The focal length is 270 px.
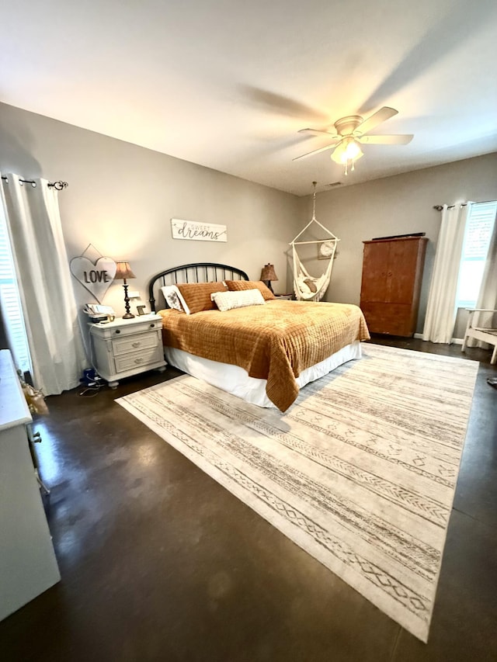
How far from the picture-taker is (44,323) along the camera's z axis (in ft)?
8.20

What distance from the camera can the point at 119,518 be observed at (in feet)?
4.34

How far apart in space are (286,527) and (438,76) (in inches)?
126

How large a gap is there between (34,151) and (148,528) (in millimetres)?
3155

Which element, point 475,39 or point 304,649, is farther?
point 475,39

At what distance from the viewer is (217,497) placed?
144cm

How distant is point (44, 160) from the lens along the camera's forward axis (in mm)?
2484

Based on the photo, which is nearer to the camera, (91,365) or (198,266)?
(91,365)

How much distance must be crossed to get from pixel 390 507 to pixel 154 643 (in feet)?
3.70

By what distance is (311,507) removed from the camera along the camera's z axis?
136cm

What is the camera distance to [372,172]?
4.18 m

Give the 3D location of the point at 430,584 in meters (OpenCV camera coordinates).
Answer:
(0.70, 0.97, 1.03)

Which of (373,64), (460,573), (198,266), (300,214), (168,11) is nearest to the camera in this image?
(460,573)

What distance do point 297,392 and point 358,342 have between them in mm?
1721

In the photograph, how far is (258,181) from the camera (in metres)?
4.49

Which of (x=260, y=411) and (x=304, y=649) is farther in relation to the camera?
(x=260, y=411)

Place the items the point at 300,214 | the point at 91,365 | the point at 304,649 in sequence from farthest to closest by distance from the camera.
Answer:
the point at 300,214 → the point at 91,365 → the point at 304,649

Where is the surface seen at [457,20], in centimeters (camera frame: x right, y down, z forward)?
(122, -181, 157)

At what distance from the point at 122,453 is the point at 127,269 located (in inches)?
72.0

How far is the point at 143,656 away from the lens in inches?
33.6

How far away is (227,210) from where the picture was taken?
164 inches

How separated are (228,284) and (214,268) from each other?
20.0 inches

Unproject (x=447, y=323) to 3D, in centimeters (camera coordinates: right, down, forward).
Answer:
(297, -12, 402)
